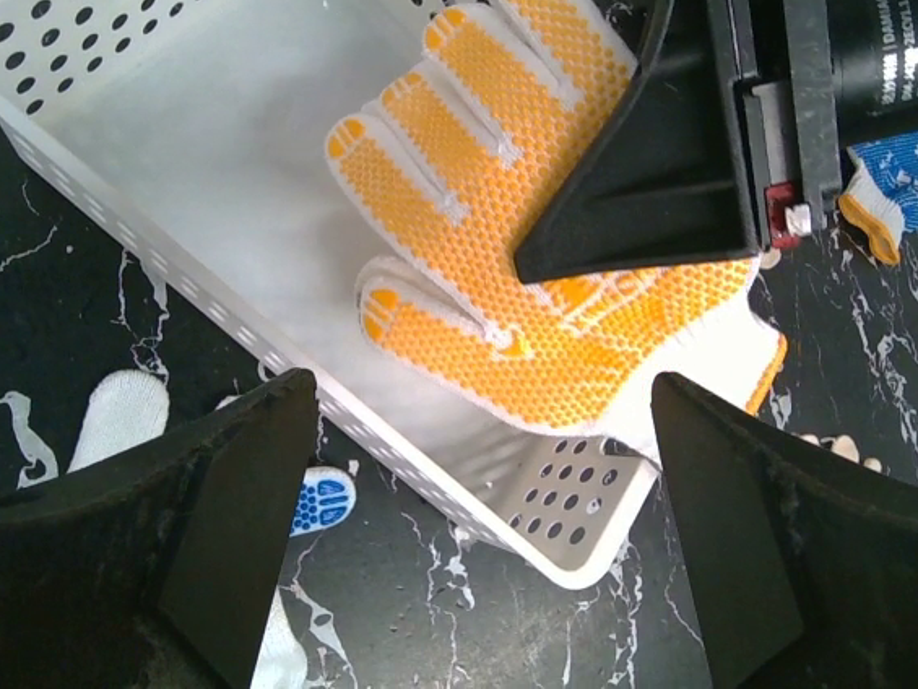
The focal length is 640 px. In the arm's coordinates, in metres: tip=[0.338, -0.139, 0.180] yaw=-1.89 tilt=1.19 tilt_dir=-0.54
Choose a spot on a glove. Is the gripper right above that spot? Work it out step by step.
Glove: at (454, 161)
Going straight down, the gripper lands at: (363, 415)
Offset right in the image ≈ 0.015 m
Offset up in the image ≈ 0.085 m
Image right, in the arm's axes = (cos(yaw), sin(yaw)) = (cos(-1.89), sin(-1.89)) = (-0.314, -0.949)
Image up, in the arm's axes = (-sin(yaw), cos(yaw)) = (0.949, -0.314)
Move = offset right * image right + offset up * image up = 0.015 * (-0.314, -0.949) + 0.085 * (0.949, -0.314) = (0.076, -0.041) m
Target = tip + move = (0.338, -0.139) + (0.076, -0.041) = (0.414, -0.180) m
Length of the move = sqrt(0.076^2 + (-0.041)^2) = 0.086 m
Lined up (within 0.02 m)? 0.086 >= 0.02, so no
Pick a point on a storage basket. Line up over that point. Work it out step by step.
Storage basket: at (176, 99)
Going straight down, the gripper lands at: (363, 415)
Offset right in the image ≈ -0.074 m
Offset up in the image ≈ 0.144 m
Image right, in the arm's axes = (cos(yaw), sin(yaw)) = (cos(-1.89), sin(-1.89)) = (-0.314, -0.949)
Image up, in the arm's axes = (-sin(yaw), cos(yaw)) = (0.949, -0.314)
Move = offset right * image right + offset up * image up = -0.074 * (-0.314, -0.949) + 0.144 * (0.949, -0.314) = (0.160, 0.025) m
Target = tip + move = (0.338, -0.139) + (0.160, 0.025) = (0.498, -0.114) m
Length of the move = sqrt(0.160^2 + 0.025^2) = 0.162 m
Already lined up (within 0.02 m)? 0.162 >= 0.02, so no
